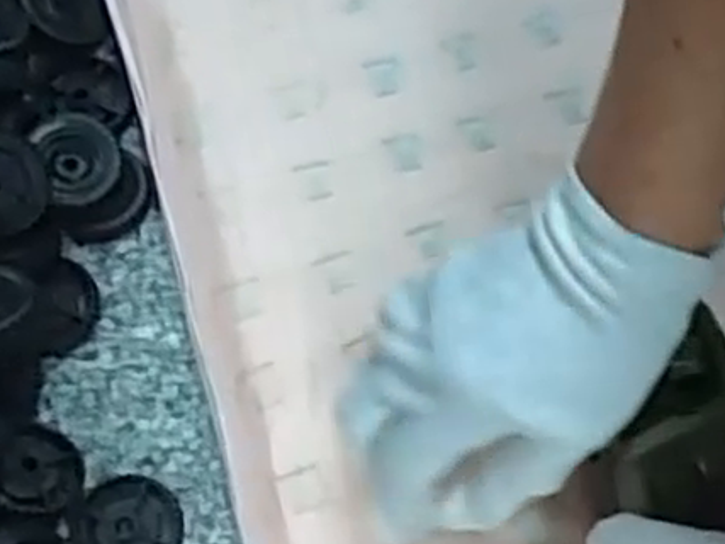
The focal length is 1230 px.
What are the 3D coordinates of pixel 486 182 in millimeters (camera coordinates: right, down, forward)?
(57, -40, 568)

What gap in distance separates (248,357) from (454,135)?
0.469 ft

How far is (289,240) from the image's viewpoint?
0.560m

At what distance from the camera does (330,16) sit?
60.6 centimetres

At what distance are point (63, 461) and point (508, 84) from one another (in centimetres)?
26.6

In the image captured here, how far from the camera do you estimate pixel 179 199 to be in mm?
566

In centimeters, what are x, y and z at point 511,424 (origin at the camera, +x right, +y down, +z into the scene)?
(5.2, 5.3, 42.0)

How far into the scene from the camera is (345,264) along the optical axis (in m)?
0.555

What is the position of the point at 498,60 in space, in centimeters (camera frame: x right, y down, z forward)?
(6.6, -10.0, 59.7)

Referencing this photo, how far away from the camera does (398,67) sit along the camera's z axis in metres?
0.597

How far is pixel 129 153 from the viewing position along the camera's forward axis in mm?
586

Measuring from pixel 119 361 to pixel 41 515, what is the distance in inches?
3.06

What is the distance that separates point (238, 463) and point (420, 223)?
0.447 feet

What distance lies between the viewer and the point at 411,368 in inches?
16.79

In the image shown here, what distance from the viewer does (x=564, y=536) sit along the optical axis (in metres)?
0.499

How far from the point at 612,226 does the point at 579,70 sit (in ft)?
0.672

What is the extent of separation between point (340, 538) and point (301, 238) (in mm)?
138

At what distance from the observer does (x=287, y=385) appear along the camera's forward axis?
20.88 inches
